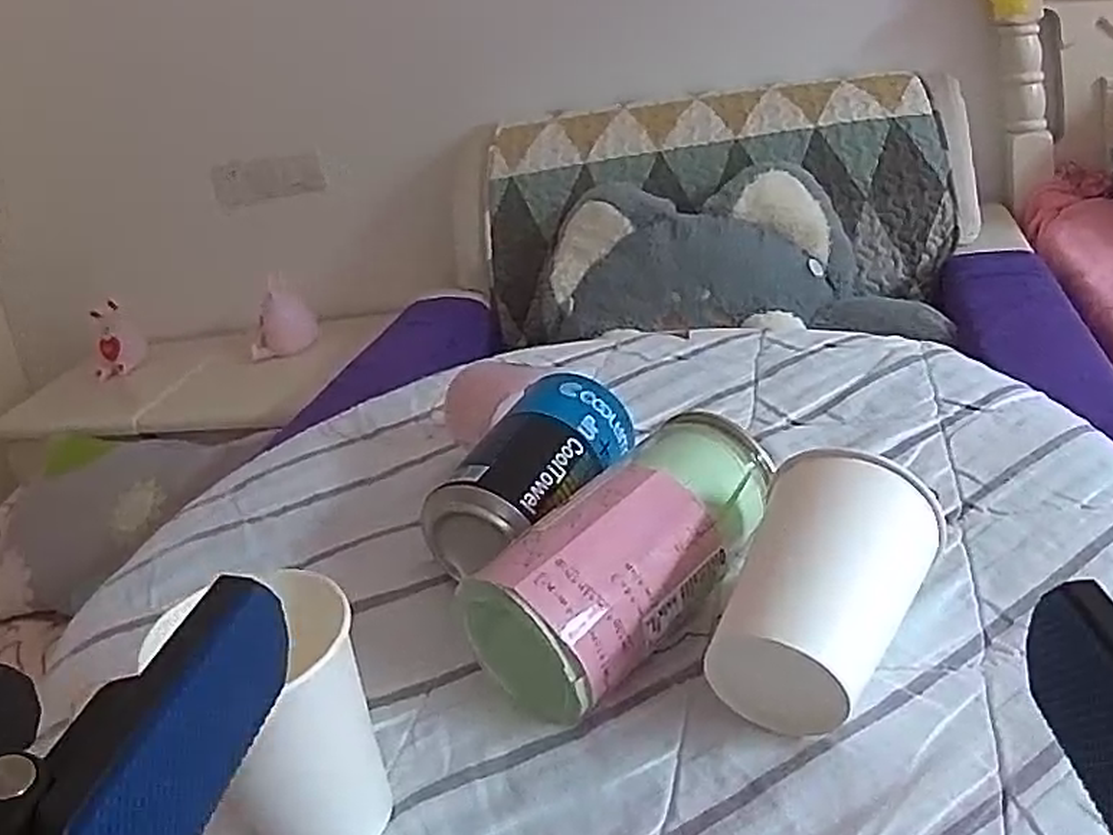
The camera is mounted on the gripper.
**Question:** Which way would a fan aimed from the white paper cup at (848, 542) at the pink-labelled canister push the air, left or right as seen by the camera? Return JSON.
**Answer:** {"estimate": "left"}

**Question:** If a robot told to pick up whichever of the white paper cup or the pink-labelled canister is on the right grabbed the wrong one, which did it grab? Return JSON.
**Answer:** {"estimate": "the pink-labelled canister"}

